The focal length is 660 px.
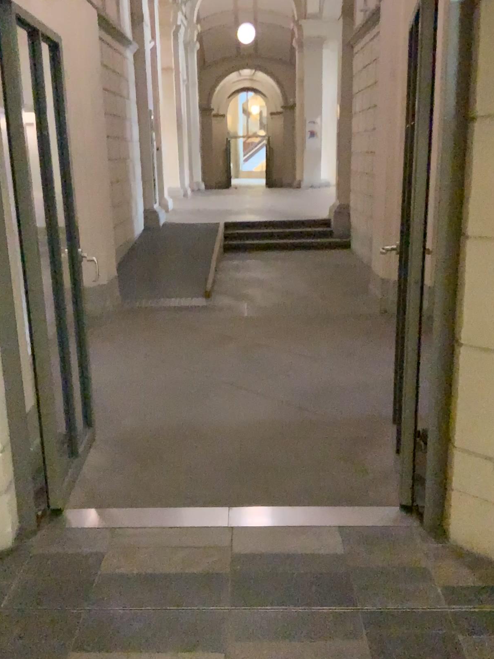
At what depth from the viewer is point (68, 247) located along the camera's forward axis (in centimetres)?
316

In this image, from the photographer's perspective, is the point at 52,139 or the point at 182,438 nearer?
the point at 52,139

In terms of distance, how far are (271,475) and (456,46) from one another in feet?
6.70

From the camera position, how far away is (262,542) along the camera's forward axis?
8.79 feet

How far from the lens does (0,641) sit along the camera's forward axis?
215cm

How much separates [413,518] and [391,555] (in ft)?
0.91

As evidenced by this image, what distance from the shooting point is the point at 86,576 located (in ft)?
8.15

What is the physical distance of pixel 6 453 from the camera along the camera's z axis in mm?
2607

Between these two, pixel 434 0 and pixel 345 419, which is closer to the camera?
pixel 434 0

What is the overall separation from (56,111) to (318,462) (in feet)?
6.93

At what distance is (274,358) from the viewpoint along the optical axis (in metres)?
4.92

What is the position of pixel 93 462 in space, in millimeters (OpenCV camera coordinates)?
(-802, 694, 3409)

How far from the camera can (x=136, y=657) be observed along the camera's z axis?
2.09 meters

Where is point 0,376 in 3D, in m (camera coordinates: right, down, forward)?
(-0.97, 0.19, 2.56)

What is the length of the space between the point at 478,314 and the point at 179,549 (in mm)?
1468

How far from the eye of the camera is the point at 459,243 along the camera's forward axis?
2.42 metres

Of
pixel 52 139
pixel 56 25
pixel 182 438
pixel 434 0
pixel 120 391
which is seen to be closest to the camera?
pixel 434 0

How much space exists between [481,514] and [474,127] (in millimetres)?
1440

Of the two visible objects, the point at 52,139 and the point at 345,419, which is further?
the point at 345,419

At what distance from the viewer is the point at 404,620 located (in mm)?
2252

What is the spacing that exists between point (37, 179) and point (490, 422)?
6.95 feet

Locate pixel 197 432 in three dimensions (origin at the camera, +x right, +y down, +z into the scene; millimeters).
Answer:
(-283, 587, 3768)

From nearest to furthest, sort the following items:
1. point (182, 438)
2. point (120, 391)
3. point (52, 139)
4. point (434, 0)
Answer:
point (434, 0), point (52, 139), point (182, 438), point (120, 391)
